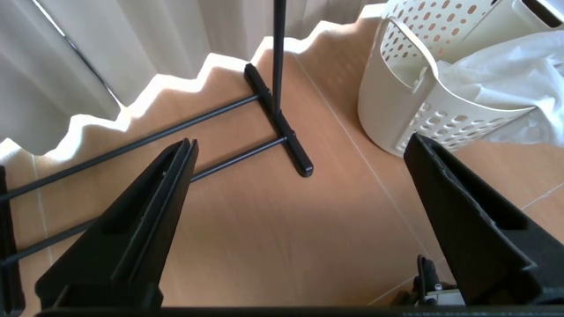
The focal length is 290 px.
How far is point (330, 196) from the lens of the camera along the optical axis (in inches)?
31.42

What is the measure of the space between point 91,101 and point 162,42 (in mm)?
254

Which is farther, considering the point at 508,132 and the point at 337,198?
the point at 337,198

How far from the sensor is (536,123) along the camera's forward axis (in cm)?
56.6

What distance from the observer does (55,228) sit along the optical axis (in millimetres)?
746

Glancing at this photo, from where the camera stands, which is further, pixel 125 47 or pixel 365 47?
pixel 365 47

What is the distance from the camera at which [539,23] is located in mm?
669

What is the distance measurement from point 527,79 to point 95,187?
1.052 meters

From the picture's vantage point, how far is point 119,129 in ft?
2.843

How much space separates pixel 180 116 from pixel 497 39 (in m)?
0.904

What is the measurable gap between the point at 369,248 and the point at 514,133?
0.419 meters

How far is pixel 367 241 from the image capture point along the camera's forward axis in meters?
0.749

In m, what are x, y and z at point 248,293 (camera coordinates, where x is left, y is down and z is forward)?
(0.074, 0.324, 0.691)

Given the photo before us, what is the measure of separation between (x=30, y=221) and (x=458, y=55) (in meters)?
1.268

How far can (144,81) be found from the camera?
0.859 m

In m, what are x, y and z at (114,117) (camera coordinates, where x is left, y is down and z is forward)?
(0.490, -0.122, 0.857)

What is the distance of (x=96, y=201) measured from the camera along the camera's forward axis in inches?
30.57

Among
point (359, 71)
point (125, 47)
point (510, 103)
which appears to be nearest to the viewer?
point (510, 103)

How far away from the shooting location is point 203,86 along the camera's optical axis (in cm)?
94.0

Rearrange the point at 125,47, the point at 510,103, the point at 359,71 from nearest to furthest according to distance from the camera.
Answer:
the point at 510,103 → the point at 125,47 → the point at 359,71

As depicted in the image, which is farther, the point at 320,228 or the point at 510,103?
the point at 320,228

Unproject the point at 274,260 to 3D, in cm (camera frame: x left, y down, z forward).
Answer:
(1.1, 25.5, 72.4)

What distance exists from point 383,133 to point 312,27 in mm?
466
